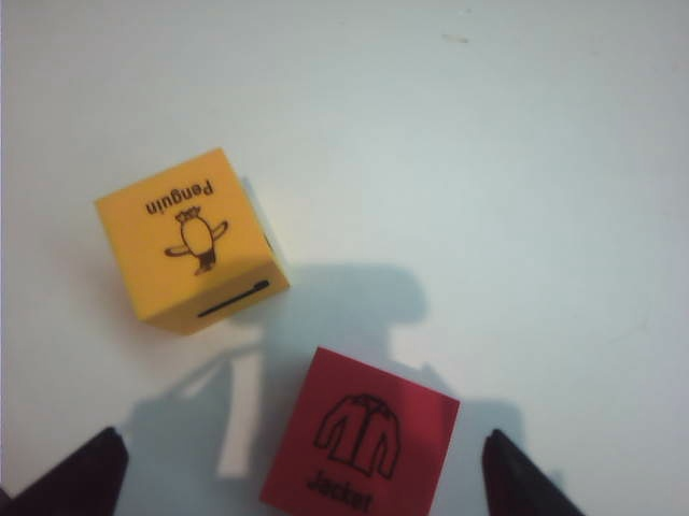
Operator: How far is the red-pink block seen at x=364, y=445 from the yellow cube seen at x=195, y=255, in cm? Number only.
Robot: 8.7
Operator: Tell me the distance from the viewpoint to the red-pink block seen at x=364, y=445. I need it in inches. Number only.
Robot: 6.1
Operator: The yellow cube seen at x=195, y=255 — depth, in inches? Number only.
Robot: 6.9
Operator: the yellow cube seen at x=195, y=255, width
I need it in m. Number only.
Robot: 0.050
